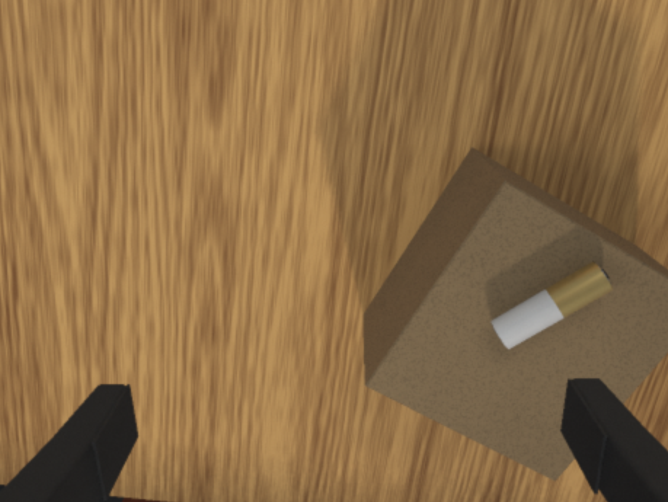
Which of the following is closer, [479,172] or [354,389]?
[479,172]

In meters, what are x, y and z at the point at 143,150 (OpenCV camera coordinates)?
(-0.102, -0.054, 0.323)

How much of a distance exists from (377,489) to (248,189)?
217 millimetres

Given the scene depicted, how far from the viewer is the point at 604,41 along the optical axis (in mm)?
296

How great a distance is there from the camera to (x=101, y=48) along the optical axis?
306 mm

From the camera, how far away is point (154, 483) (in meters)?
0.400

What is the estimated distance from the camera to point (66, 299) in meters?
0.355

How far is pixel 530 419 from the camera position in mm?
284

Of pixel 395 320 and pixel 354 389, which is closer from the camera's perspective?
pixel 395 320

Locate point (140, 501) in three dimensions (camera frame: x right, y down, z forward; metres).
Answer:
(-0.265, 0.343, 0.824)

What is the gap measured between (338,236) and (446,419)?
4.51 inches

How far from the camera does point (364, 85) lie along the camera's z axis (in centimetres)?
30.8

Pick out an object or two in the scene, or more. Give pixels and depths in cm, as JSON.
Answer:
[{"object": "battery", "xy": [552, 304], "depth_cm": 24.8}, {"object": "box", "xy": [494, 272], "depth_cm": 25.8}]

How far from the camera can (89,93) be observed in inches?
12.36

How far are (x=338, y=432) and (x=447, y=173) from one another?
0.179 meters

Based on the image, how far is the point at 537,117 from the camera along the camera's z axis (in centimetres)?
31.0

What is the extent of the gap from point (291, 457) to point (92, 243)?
0.183m
